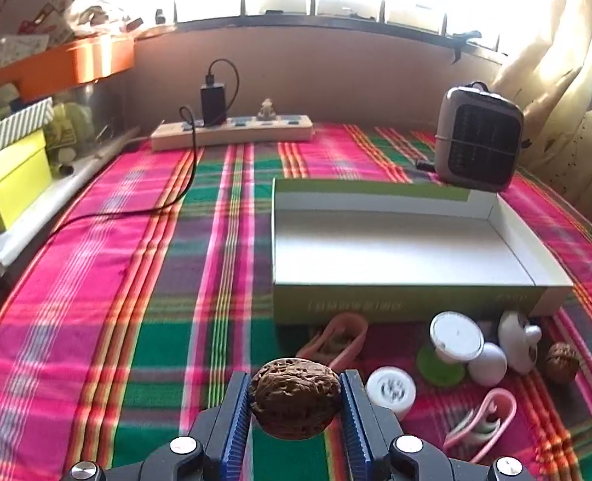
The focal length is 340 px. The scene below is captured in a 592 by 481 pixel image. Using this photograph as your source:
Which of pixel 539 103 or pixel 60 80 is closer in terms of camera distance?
pixel 60 80

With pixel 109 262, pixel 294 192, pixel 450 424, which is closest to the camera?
pixel 450 424

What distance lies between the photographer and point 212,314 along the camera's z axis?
0.216 meters

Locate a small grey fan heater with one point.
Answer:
(480, 139)

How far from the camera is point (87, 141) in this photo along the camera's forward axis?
1.659 feet

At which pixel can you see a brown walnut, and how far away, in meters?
(295, 397), 0.095 meters

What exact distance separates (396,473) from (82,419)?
0.567ft

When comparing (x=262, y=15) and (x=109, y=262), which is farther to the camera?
(x=262, y=15)

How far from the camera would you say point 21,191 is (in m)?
0.347

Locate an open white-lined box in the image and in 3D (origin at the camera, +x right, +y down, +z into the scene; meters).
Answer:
[398, 245], at (0.089, 0.003, 0.286)

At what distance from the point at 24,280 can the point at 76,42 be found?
0.397 m

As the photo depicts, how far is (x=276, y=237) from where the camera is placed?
28.6 cm

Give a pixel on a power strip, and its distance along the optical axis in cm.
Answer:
(234, 131), 49.7 cm

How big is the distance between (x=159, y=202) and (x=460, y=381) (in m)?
0.323

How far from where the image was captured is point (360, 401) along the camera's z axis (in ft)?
0.297

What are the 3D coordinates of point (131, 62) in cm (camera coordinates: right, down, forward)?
(-31.8, -36.8, 55.0)

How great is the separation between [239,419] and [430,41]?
0.753 m

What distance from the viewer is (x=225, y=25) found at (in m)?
0.574

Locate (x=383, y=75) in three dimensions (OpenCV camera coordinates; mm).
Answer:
(177, -348, 628)

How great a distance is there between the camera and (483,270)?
0.867 ft

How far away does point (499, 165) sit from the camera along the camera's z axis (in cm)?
38.1
